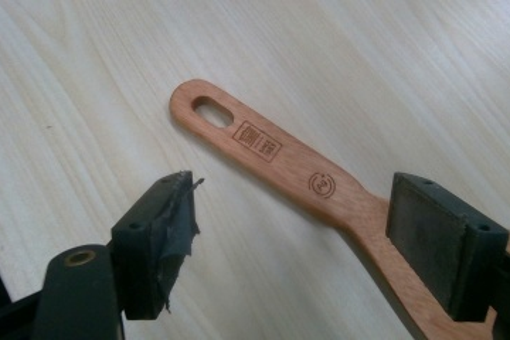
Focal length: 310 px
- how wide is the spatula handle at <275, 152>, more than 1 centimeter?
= Yes.
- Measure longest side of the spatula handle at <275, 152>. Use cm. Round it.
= 10
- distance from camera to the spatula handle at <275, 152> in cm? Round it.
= 14
